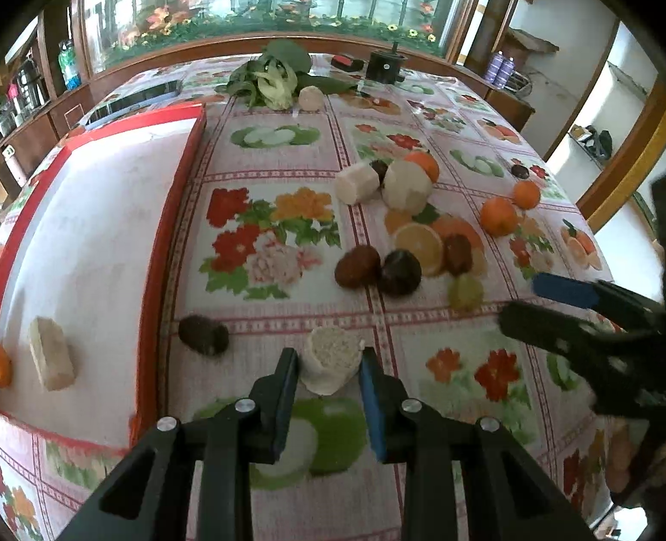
The spot at pixel (x=396, y=379) and the spot at pixel (x=536, y=386): which one is nearer to the camera? Format: JSON

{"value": "spot at pixel (x=396, y=379)"}

Estimate depth: the spot at pixel (x=414, y=501). Measure in cm. Format: JSON

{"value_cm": 3.9}

Camera-to-spot at pixel (x=280, y=131) range (cm)? Format: JSON

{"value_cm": 23.3}

Distance of the spot at pixel (x=350, y=154) relative to the spot at pixel (x=414, y=501) (cm)? Format: JSON

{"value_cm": 24.4}

Less than 14 centimeters from the camera: is that where the spot at pixel (x=350, y=154) is? Format: JSON

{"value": false}

Camera-to-spot at pixel (x=439, y=383) range (cm)? Format: JSON

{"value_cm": 13.1}

